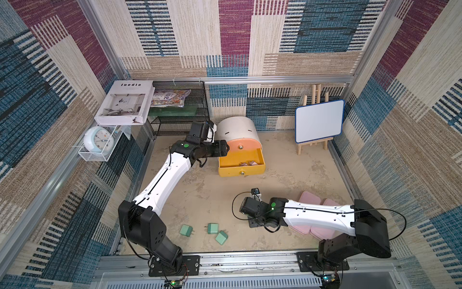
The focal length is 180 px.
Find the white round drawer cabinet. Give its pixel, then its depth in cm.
(237, 127), 95.1 cm
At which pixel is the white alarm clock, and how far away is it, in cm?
(96, 139), 65.7 cm
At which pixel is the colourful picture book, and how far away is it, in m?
(171, 98), 0.856 m
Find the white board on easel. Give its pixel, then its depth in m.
(317, 122), 1.017 m
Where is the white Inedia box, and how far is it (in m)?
(126, 102), 0.764 m
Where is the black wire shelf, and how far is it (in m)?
(177, 107), 0.833 m
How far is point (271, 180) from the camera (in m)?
1.01
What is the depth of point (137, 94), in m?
0.80
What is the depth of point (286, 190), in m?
0.98
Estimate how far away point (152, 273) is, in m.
0.73
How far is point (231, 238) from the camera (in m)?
0.82
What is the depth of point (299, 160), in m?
1.09
